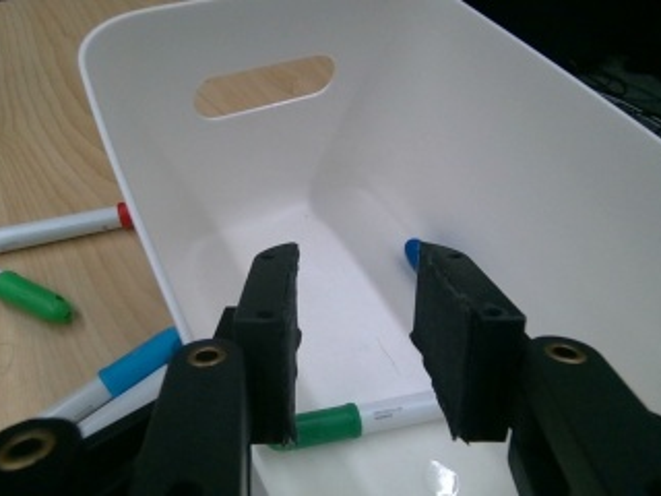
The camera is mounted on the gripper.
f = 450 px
Input: How far away from the viewer does point x=633, y=67 sit, in centimeters? Format: JSON
Output: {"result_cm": 183.2}
Input: How much further from the camera does the green marker @ x=352, y=424 appear to be than point x=616, y=112, in centimeters? Format: JSON
Output: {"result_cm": 4.3}
Input: Which one is more distant from the lens: point x=523, y=282 or point x=362, y=141? Format: JSON
Output: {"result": "point x=362, y=141"}
